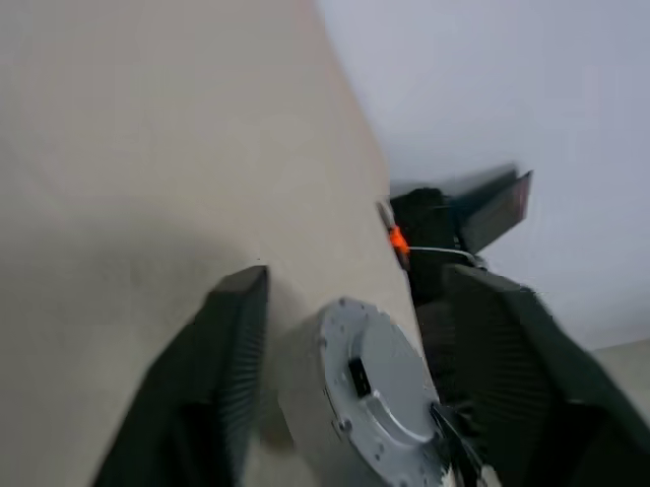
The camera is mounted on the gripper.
Give me the direct distance from the flat grey lid at 390,390 to the spot at 540,343. Use inches. No need to be exact. about 4 inches
Which of the spot at 503,288 and the flat grey lid at 390,390 is the camera farther from? the flat grey lid at 390,390
Need the farther of the spot at 302,346 and the spot at 169,356 from the camera. the spot at 302,346
I want to know how far the spot at 351,319 is from the camera. Use inches. No need to be exact. about 7 inches
Would you say the spot at 187,331 is behind the spot at 355,392, depth-wise, from the camera's view? Reply YES or NO. NO
Can you estimate how far the spot at 503,288 is from the spot at 355,392, in inches? No need to be exact. about 4 inches
Has the spot at 540,343 got more than 6 inches of space between it and the camera? Reply YES or NO. NO
